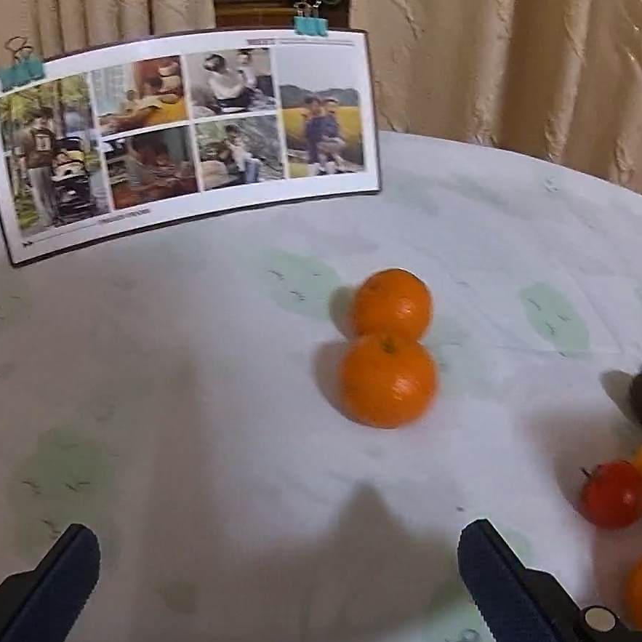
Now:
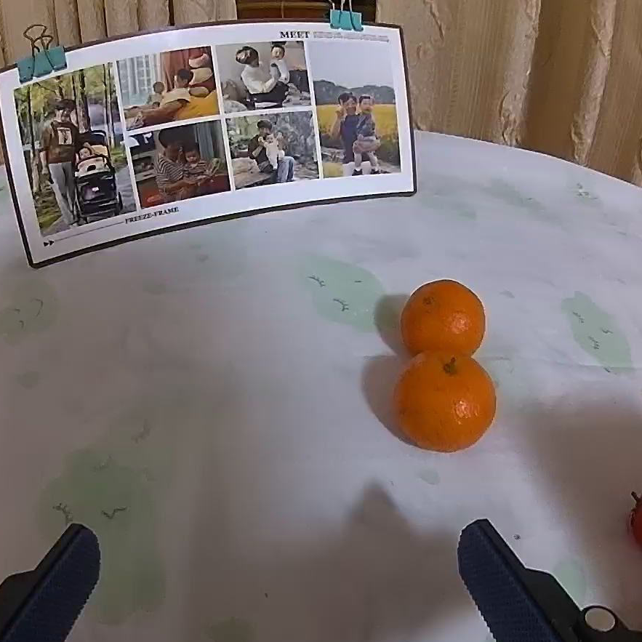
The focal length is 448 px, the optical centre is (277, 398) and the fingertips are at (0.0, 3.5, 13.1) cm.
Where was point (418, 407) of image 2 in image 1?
[360, 385]
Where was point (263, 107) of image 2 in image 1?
[230, 112]
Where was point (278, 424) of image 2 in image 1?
[232, 405]
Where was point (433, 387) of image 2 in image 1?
[374, 366]
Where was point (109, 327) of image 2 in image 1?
[81, 320]
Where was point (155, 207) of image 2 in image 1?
[127, 209]
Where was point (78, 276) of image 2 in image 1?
[54, 274]
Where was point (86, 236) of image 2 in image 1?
[62, 237]
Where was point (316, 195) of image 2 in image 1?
[282, 195]
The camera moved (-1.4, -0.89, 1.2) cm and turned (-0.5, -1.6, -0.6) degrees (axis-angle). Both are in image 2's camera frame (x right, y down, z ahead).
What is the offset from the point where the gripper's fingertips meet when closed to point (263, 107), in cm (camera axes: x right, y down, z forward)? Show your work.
Match in image 1: (230, 112)
Lens distortion: too large to triangulate
Estimated depth ≈ 25.6 cm
Right of the camera ≈ -0.9 cm
Down from the camera ≈ -19.7 cm
From the fingertips = (right, down, depth) − fingertips = (-0.9, -19.7, 25.6) − (0.0, 3.5, 13.1) = (-0.9, -23.2, 12.5) cm
Between the fingers? no
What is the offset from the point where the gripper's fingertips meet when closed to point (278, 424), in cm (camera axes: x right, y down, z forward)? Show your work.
Match in image 1: (232, 405)
Lens distortion: small
With the camera's turn undone = (232, 405) rotated by (0.5, 1.6, 0.6) degrees = (245, 401)
Disparity in x = 245 − 278 = -33 px
Pixels from centre = 245 − 277 = -32 px
Depth = (focal length × move right − pixels from centre × move ahead) / disparity = (448 × (-1.4) − (-32) × 1.2) / (-33) = (-627.2 − (-38.4)) / (-33) = -588.8 / (-33) = 17.8 cm
Right of the camera = (x − centre x) × depth / focal length = (278 − 277) × 17.8 / 448 = 0.0 cm
Down from the camera = (y − centre y) × depth / focal length = (424 − 398) × 17.8 / 448 = 1.0 cm
From the fingertips = (right, down, depth) − fingertips = (0.0, 1.0, 17.8) − (0.0, 3.5, 13.1) = (0.0, -2.5, 4.7) cm
Between the fingers? no
